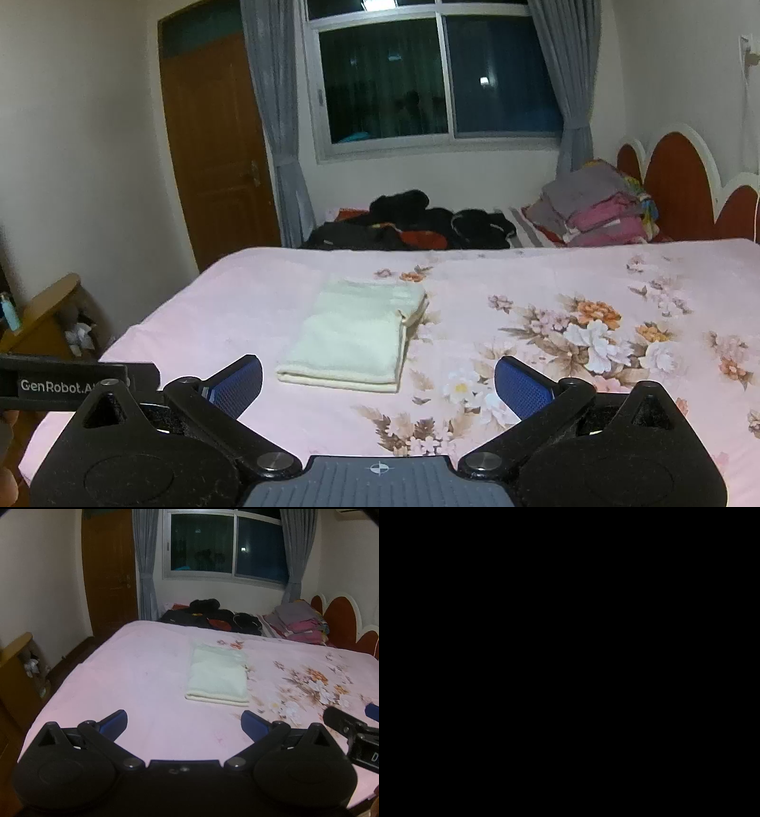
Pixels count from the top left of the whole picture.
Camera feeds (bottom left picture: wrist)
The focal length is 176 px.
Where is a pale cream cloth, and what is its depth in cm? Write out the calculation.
Location: (216, 675)
Endpoints: (190, 669), (247, 679)
Size in the image = √((247 − 190)² + (679 − 669)²) = 58 px
Real size ≈ 19.4 cm
Distance from the camera = focal length × real size ÷ size in the image = 176 × 19.4 ÷ 58 = 58.9 cm
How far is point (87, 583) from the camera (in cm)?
207.2
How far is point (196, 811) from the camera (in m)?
0.038
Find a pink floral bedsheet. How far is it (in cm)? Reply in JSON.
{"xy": [141, 675], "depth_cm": 56.1}
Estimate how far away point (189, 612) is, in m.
1.682
